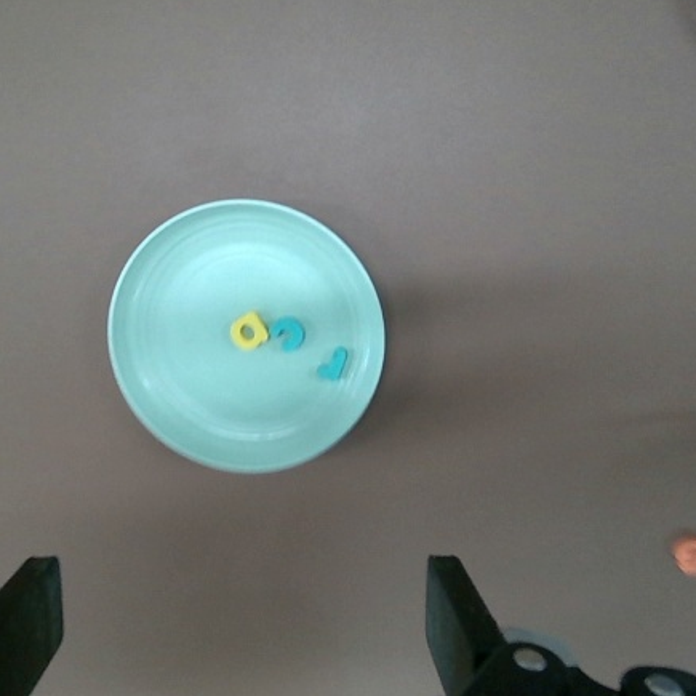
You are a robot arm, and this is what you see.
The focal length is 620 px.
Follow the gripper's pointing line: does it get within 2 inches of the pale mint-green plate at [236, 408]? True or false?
true
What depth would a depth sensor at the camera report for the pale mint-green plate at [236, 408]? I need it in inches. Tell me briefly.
18.6 inches from the camera.
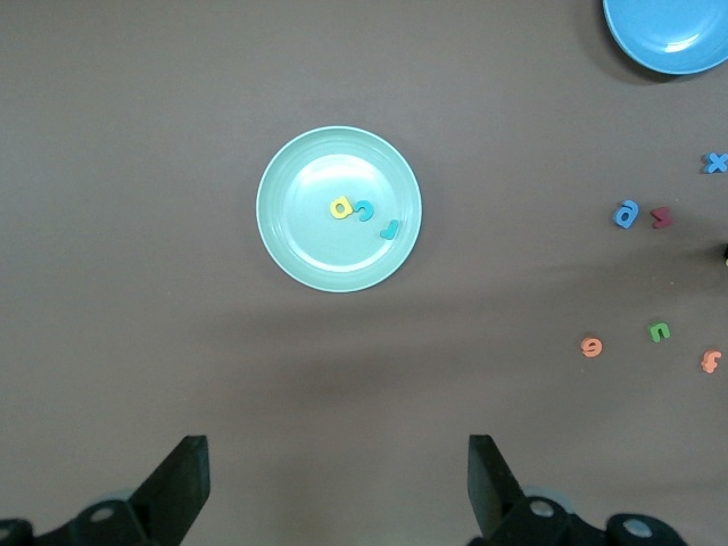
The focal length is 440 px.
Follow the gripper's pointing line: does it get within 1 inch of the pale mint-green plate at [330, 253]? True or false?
false
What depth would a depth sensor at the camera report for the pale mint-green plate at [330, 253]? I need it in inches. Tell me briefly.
21.8 inches from the camera.
